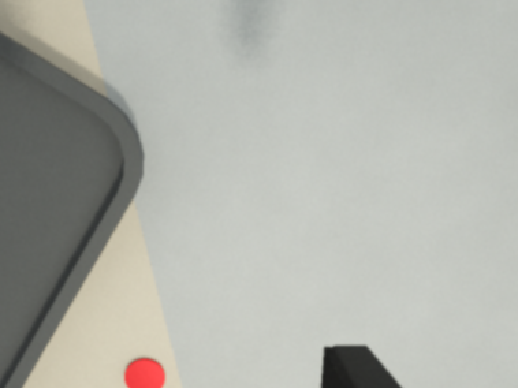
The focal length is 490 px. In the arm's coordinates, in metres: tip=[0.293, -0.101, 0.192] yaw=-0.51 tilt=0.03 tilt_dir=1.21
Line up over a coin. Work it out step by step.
Coin: pixel (145, 376)
Where the gripper would land: (175, 228)
Offset right in the picture ≈ -0.015 m
Offset up in the picture ≈ -0.071 m
Picture right, in the arm's axes = (cos(yaw), sin(yaw)) = (cos(-0.51), sin(-0.51)) = (0.873, -0.488)
Picture up, in the arm's axes = (-sin(yaw), cos(yaw)) = (0.488, 0.873)
Move = offset right × picture right + offset up × picture up = -0.015 × (0.873, -0.488) + (-0.071) × (0.488, 0.873) = (-0.048, -0.055) m
New position = tip + move = (0.293, -0.101) + (-0.048, -0.055) = (0.245, -0.156) m
Distance to move = √((-0.048)² + (-0.055)²) = 0.073 m
Lined up before the move (within 0.02 m)? 0.073 ≥ 0.02, so no
